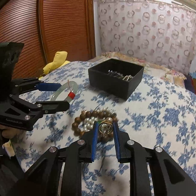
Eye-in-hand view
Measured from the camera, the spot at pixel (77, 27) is 92 cm away.
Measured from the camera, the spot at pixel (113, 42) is 190 cm away.
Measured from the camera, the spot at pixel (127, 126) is 17 cm away.
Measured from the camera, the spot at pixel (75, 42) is 101 cm away.
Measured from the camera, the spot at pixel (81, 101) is 24 cm away.
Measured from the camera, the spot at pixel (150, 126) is 17 cm away.
